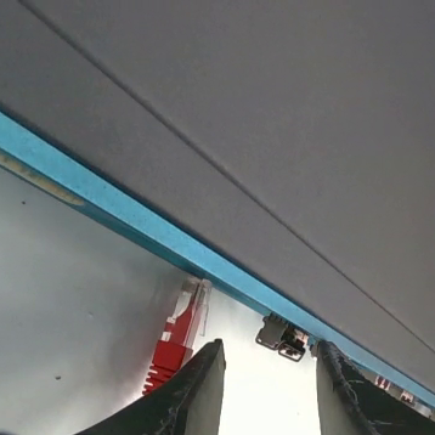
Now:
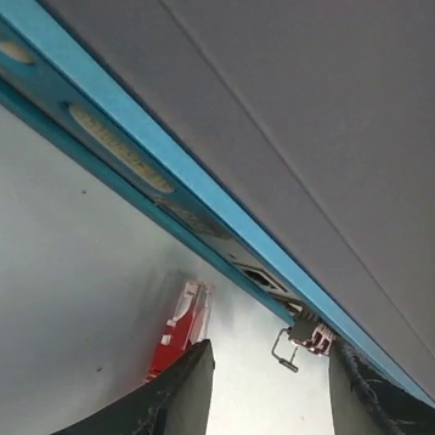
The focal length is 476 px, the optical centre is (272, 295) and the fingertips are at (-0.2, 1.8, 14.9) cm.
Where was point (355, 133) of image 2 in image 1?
[305, 124]
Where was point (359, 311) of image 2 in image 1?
[330, 313]
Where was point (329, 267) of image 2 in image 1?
[287, 270]
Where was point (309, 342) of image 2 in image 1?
[277, 345]
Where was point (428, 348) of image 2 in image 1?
[426, 343]
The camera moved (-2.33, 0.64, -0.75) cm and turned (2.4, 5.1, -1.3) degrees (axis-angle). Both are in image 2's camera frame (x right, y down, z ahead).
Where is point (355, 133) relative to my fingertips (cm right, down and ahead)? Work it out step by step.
Same point in image 1: (305, 124)
Lens distortion: small
With the camera's turn undone = (305, 124) rotated by (-2.4, -5.1, 1.3) degrees = (266, 147)
Parallax in x = 266 - 355 = -89 px
Pixels from centre = 266 - 272 = -6 px
Depth = (focal length × move right - pixels from centre × move ahead) / parallax = (476 × (-2.33) - (-6) × (-0.75)) / (-89) = (-1109.08 - 4.5) / (-89) = -1113.58 / (-89) = 12.5 cm
Right of the camera = (x - centre x) × depth / focal length = (355 - 272) × 12.5 / 476 = 2.2 cm
Down from the camera = (y - centre y) × depth / focal length = (133 - 295) × 12.5 / 476 = -4.3 cm
Offset = (right, down, depth) - fingertips = (2.2, -4.3, 12.5) - (-0.2, 1.8, 14.9) = (2.4, -6.1, -2.4) cm
Between the fingers? no
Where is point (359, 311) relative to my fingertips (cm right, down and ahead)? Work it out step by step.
Same point in image 1: (330, 313)
Lens distortion: small
With the camera's turn undone = (330, 313) rotated by (-2.4, -5.1, 1.3) degrees = (287, 334)
Parallax in x = 287 - 359 = -72 px
Pixels from centre = 287 - 272 = 15 px
Depth = (focal length × move right - pixels from centre × move ahead) / parallax = (476 × (-2.33) - 15 × (-0.75)) / (-72) = (-1109.08 - (-11.25)) / (-72) = -1097.83 / (-72) = 15.2 cm
Right of the camera = (x - centre x) × depth / focal length = (359 - 272) × 15.2 / 476 = 2.8 cm
Down from the camera = (y - centre y) × depth / focal length = (311 - 295) × 15.2 / 476 = 0.5 cm
Offset = (right, down, depth) - fingertips = (2.8, 0.5, 15.2) - (-0.2, 1.8, 14.9) = (3.0, -1.3, 0.3) cm
Between the fingers? maybe
